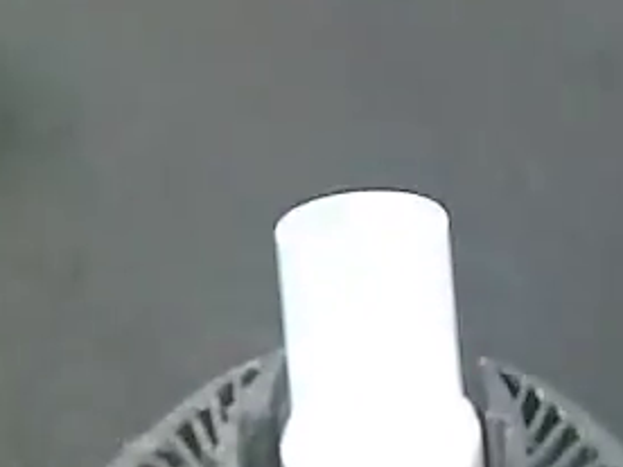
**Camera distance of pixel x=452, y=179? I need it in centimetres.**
40.1 centimeters

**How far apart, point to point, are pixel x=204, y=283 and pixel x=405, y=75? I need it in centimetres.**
12.0 centimeters

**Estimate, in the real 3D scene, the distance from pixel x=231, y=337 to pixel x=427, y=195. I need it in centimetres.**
9.3 centimeters

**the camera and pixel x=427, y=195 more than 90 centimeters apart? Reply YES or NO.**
NO

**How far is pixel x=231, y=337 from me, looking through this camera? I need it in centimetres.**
38.7 centimeters

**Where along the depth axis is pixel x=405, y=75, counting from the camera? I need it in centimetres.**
42.9 centimeters

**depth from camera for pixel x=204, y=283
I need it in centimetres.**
40.1 centimeters

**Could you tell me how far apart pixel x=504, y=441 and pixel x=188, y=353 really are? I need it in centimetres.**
28.1 centimeters

